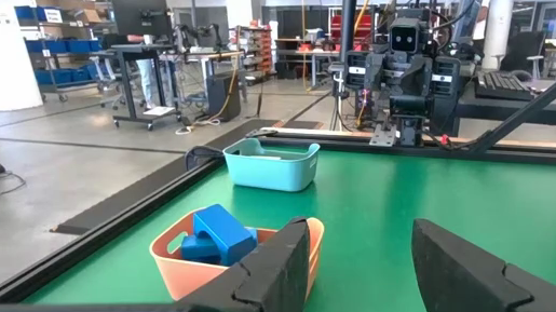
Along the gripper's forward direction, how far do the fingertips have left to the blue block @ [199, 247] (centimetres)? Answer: 19.5 centimeters
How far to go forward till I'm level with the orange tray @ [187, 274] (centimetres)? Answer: 16.4 centimeters
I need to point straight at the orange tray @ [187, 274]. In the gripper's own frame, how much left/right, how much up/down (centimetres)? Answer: left by 13.8 centimeters, then down by 13.7 centimeters
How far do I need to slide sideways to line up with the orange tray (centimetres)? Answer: left by 13.8 centimeters
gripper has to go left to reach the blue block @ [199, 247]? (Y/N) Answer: Y
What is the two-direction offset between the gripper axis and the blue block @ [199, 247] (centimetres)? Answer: left by 13.8 centimeters, then down by 12.9 centimeters
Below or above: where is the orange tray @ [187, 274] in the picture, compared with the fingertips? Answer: below
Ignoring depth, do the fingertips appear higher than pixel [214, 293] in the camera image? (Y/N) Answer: Y
